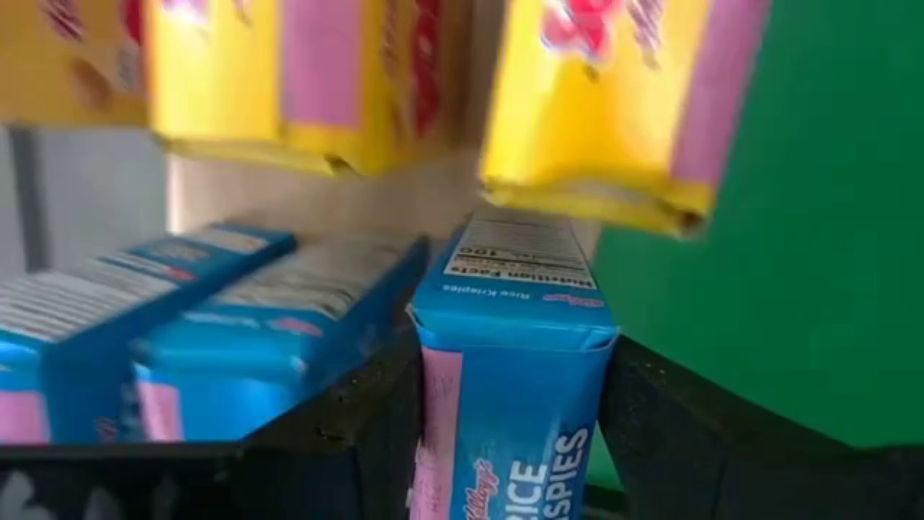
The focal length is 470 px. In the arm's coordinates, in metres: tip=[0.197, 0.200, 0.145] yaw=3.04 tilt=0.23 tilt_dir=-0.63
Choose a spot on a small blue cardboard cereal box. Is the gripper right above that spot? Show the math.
Small blue cardboard cereal box: at (508, 305)
Where the gripper would land: (509, 345)
Offset right in the picture ≈ 0.001 m
Offset up in the picture ≈ 0.015 m
Picture right, in the arm's axes = (cos(yaw), sin(yaw)) = (cos(3.04), sin(3.04)) = (-0.995, 0.101)
Picture up, in the arm's axes = (-sin(yaw), cos(yaw)) = (-0.101, -0.995)
Move = offset right × picture right + offset up × picture up = 0.001 × (-0.995, 0.101) + 0.015 × (-0.101, -0.995) = (-0.003, -0.015) m
Target = tip + move = (0.197, 0.200) + (-0.003, -0.015) = (0.194, 0.185) m
Distance to move = √((-0.003)² + (-0.015)²) = 0.015 m
Lined up (within 0.02 m)? 0.015 < 0.02, so yes
